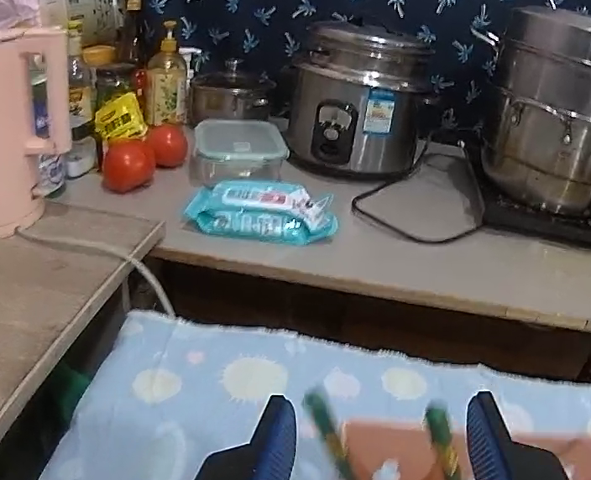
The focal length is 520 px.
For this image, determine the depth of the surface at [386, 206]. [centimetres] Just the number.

82.3

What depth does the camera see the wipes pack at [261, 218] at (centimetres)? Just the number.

67.6

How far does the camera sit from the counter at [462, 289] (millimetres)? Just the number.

622

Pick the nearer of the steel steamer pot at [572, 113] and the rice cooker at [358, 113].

steel steamer pot

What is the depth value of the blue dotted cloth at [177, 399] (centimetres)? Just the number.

43.8

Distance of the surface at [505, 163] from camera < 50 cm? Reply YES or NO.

NO

